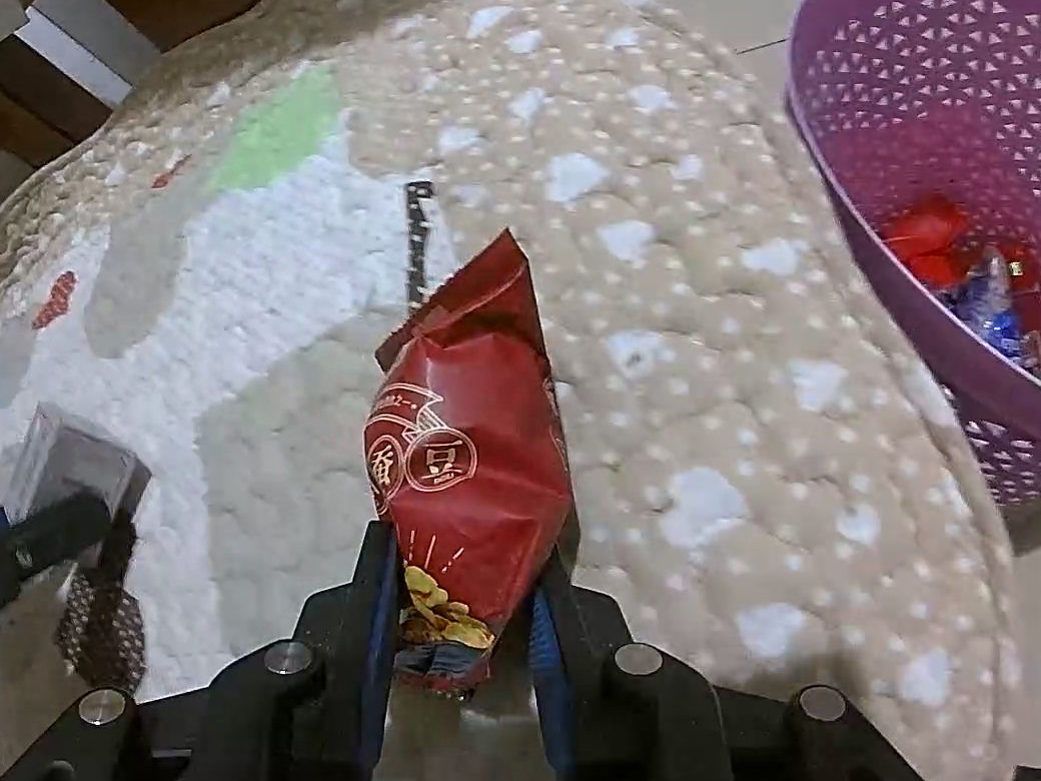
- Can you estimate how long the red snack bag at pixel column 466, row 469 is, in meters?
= 0.067
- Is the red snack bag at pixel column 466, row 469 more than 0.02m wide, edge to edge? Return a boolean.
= True
